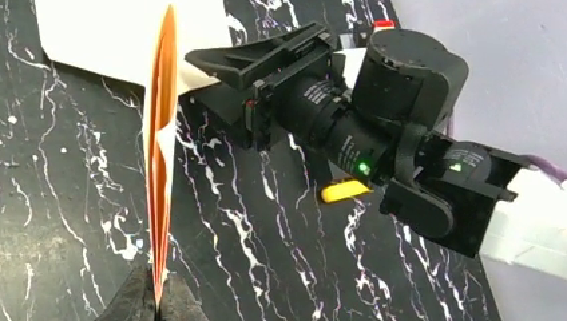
Query: Pixel x=298, y=229 vs pixel x=27, y=296: is the first one farther from the camera? Write 1 for yes and 0 for no.
Result: 1
Query: please estimate depth for pixel x=194, y=86
Reply in plain English.
Result: Pixel x=194, y=86 sits about 56.1 centimeters away.
Query: From this vantage point, how far off is pixel x=443, y=12? Reply in plain English.
Result: Maybe 89.9 centimeters.
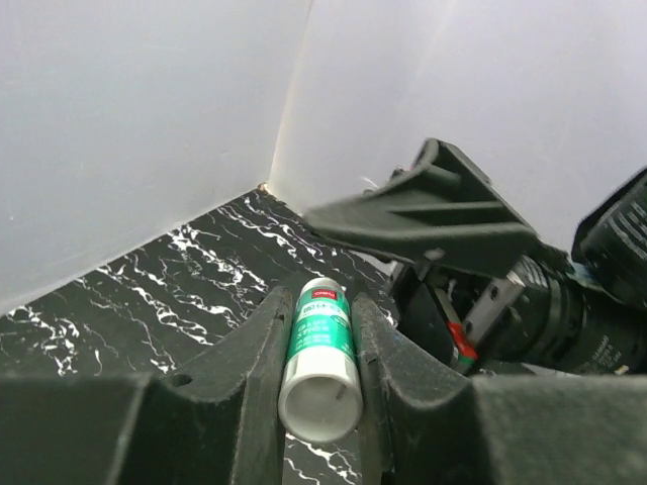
Query: Pixel x=483, y=335 vs pixel x=472, y=76: is the first one farther from the camera? Write 1 for yes and 0 for no.
Result: 0
Query: please estimate depth for pixel x=601, y=102
Reply in plain English.
Result: Pixel x=601, y=102 sits about 61.4 centimeters away.
Query: From this vantage point, how far off is pixel x=24, y=135? Reply in plain English.
Result: Maybe 47.8 centimeters.
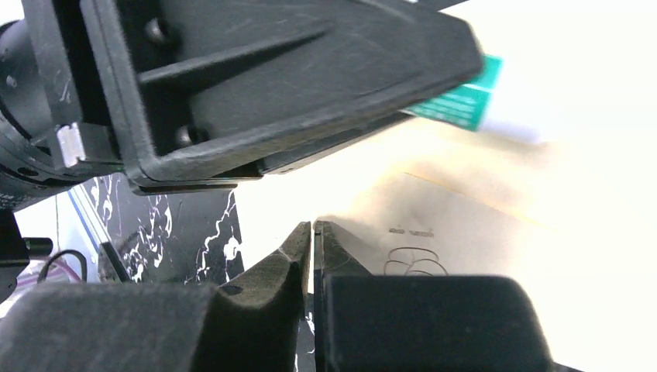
Query: Pixel x=483, y=235 vs pixel x=640, y=53: is the first one farther from the camera? Write 1 for yes and 0 for no.
Result: 1
Query: please estimate depth for pixel x=478, y=103
Reply in plain English.
Result: Pixel x=478, y=103 sits about 8.1 centimeters away.
Query: From this vantage point, how far off is pixel x=321, y=39? Reply in plain English.
Result: Maybe 8.2 centimeters.
